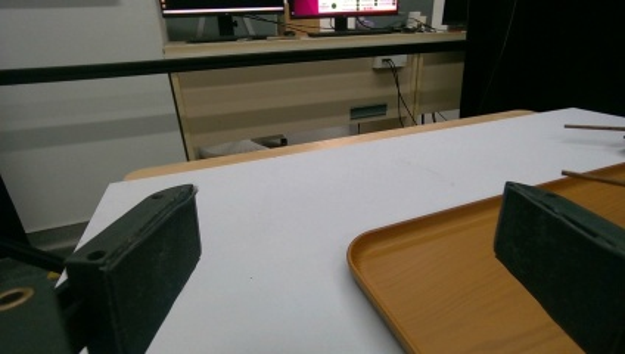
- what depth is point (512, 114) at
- approximately 0.669 meters
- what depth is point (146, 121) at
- approximately 1.253 meters
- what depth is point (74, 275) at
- approximately 0.055 meters
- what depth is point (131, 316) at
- approximately 0.061 meters
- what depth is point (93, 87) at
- approximately 1.152 meters
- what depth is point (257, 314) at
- approximately 0.198 meters
